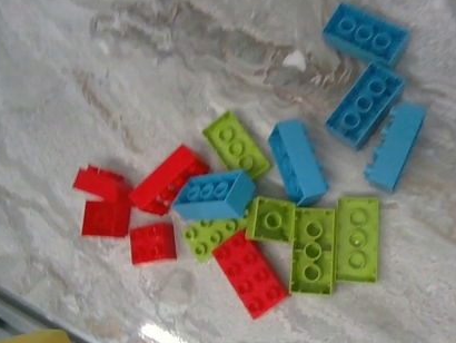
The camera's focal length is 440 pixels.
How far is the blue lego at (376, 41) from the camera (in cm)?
36.3
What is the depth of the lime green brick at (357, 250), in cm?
33.0
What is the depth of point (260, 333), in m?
0.34
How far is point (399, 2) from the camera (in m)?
0.37
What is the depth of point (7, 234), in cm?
41.8
